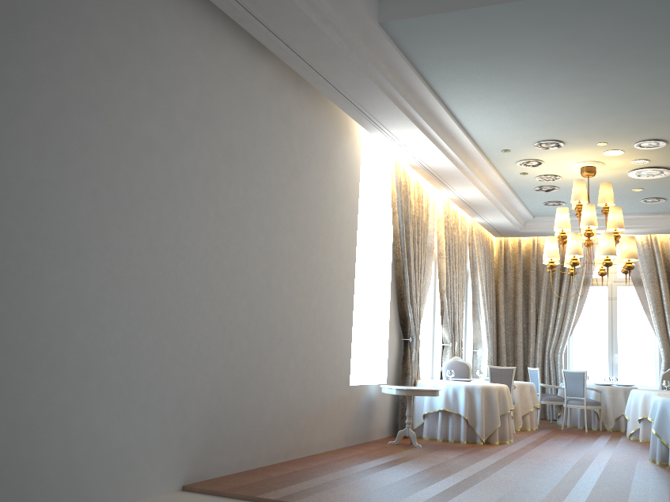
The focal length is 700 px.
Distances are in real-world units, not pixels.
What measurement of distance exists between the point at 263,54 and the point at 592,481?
5527 mm

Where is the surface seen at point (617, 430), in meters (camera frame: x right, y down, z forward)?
(5.39, 3.43, 13.40)

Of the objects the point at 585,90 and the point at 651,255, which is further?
the point at 651,255

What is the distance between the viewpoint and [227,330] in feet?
21.4

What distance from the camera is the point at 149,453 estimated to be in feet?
18.1

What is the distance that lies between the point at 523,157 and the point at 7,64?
8.18 metres

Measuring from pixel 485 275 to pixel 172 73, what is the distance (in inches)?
419

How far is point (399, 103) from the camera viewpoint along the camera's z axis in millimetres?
8237

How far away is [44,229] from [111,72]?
134 cm

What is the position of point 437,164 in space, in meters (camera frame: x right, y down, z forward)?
(1.55, -1.30, 10.57)

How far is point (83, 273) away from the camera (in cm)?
490

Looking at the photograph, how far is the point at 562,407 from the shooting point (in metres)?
14.0

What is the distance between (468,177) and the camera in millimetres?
11296

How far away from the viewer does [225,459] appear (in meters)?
6.47

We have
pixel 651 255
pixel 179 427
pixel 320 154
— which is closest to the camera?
pixel 179 427

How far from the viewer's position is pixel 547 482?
23.0 ft

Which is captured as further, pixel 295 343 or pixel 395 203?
pixel 395 203

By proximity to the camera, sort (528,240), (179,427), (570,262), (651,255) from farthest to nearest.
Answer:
(528,240), (651,255), (570,262), (179,427)

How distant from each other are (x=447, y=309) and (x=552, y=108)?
4944 mm

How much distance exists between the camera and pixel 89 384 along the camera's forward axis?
4.94m

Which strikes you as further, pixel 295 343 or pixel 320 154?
pixel 320 154

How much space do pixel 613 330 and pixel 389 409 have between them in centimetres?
737

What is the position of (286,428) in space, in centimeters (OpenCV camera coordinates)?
(-52, 190, 753)
